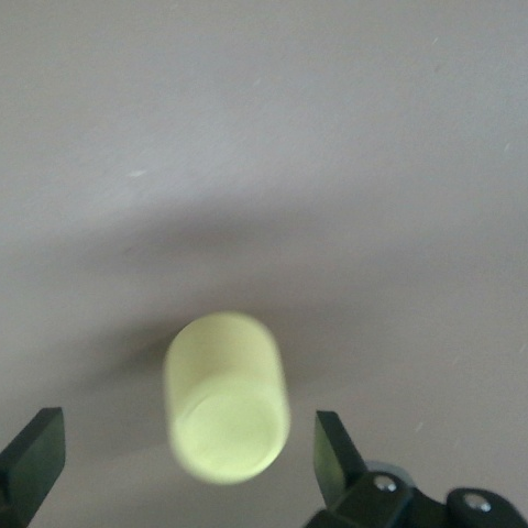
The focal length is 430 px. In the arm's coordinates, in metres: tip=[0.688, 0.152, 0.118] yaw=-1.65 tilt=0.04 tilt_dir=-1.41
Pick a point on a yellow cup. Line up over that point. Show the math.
Yellow cup: pixel (227, 406)
Spot straight below the gripper: (195, 370)
Error right in the picture ≈ 0.015 m
Error up in the picture ≈ -0.012 m
Picture right, in the arm's axes = (cos(yaw), sin(yaw)) = (cos(-1.65), sin(-1.65)) = (-0.079, -0.997)
Picture up, in the arm's axes = (-sin(yaw), cos(yaw)) = (0.997, -0.079)
Move = error right × picture right + error up × picture up = 0.015 × (-0.079, -0.997) + (-0.012) × (0.997, -0.079) = (-0.013, -0.014) m
New position = tip + move = (0.688, 0.152) + (-0.013, -0.014) = (0.675, 0.138) m
Length of the move = √((-0.013)² + (-0.014)²) = 0.019 m
Lined up before the move (within 0.02 m)? 0.019 < 0.02, so yes
